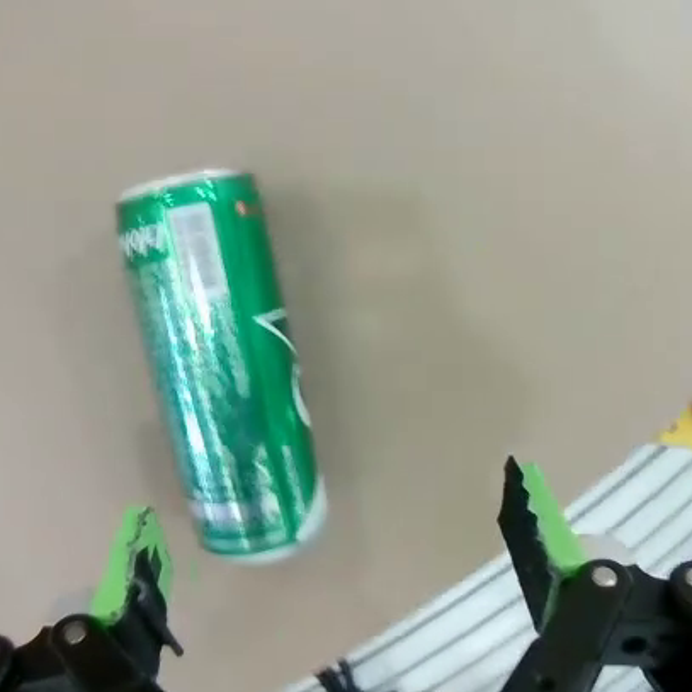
The physical width of the green can at (191, 230) comes out to 5 cm.
Seen from the camera, the green can at (191, 230) lies at a depth of 19 cm.
End to end, the green can at (191, 230) spans about 13 cm.
